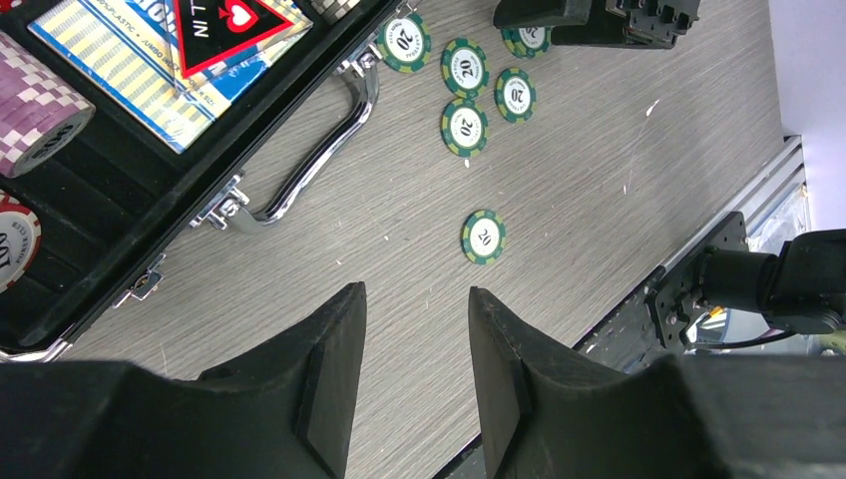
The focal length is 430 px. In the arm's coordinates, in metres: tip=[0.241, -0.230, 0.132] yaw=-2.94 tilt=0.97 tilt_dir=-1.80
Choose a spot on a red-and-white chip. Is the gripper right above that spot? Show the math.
Red-and-white chip: pixel (19, 220)
Going straight down, the gripper lands at: (310, 267)
Offset right in the image: about -0.121 m
Offset up in the image: about 0.025 m
Image right, in the arm's axes = (cos(yaw), sin(yaw)) = (cos(-2.94), sin(-2.94)) = (-0.980, -0.200)
Image up, in the arm's axes = (-sin(yaw), cos(yaw)) = (0.200, -0.980)
Move = offset right * image right + offset up * image up = -0.121 * (-0.980, -0.200) + 0.025 * (0.200, -0.980) = (0.124, 0.000) m
Goal = tip + move = (0.241, -0.230) + (0.124, 0.000) = (0.365, -0.230) m
Distance to move = sqrt(0.124^2 + 0.000^2) = 0.124 m
Lined up (within 0.02 m)? 0.124 >= 0.02, so no
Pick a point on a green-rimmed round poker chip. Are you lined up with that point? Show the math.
Green-rimmed round poker chip: pixel (515, 95)
Going straight down, the gripper lands at: (310, 267)
Offset right in the image: about 0.151 m
Offset up in the image: about 0.121 m
Image right, in the arm's axes = (cos(yaw), sin(yaw)) = (cos(-2.94), sin(-2.94)) = (-0.980, -0.200)
Image up, in the arm's axes = (-sin(yaw), cos(yaw)) = (0.200, -0.980)
Move = offset right * image right + offset up * image up = 0.151 * (-0.980, -0.200) + 0.121 * (0.200, -0.980) = (-0.124, -0.149) m
Goal = tip + move = (0.241, -0.230) + (-0.124, -0.149) = (0.117, -0.379) m
Distance to move = sqrt((-0.124)^2 + (-0.149)^2) = 0.194 m
Lined up (within 0.02 m)? 0.194 >= 0.02, so no
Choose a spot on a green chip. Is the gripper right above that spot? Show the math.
Green chip: pixel (465, 70)
Going straight down, the gripper lands at: (310, 267)
Offset right in the image: about 0.104 m
Offset up in the image: about 0.131 m
Image right, in the arm's axes = (cos(yaw), sin(yaw)) = (cos(-2.94), sin(-2.94)) = (-0.980, -0.200)
Image up, in the arm's axes = (-sin(yaw), cos(yaw)) = (0.200, -0.980)
Move = offset right * image right + offset up * image up = 0.104 * (-0.980, -0.200) + 0.131 * (0.200, -0.980) = (-0.076, -0.149) m
Goal = tip + move = (0.241, -0.230) + (-0.076, -0.149) = (0.165, -0.379) m
Distance to move = sqrt((-0.076)^2 + (-0.149)^2) = 0.167 m
Lined up (within 0.02 m)? 0.167 >= 0.02, so no
